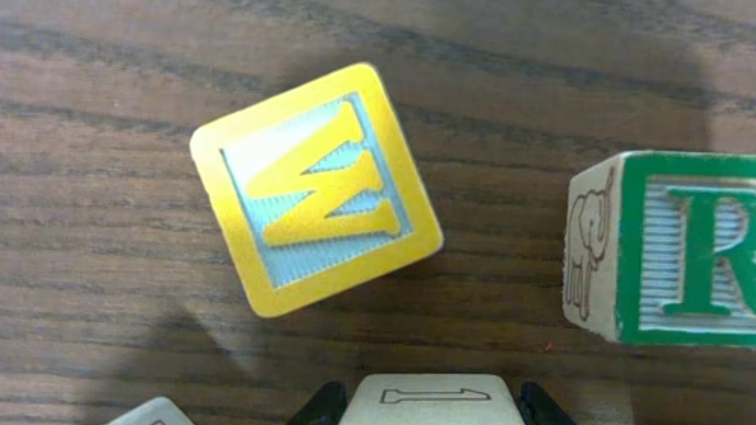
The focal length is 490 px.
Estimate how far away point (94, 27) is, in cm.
10.4
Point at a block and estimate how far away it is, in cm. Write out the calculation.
Position in the image: (303, 160)
Edges: (277, 95), (353, 285)
Size in the image = sqrt((353 - 277)^2 + (285 - 95)^2) = 205 px
True size: about 3.0 cm
Depth = focal length * true size / size in the image = 490 * 3.0 / 205 = 7.2 cm
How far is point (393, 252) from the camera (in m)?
0.07
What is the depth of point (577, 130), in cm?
10.1
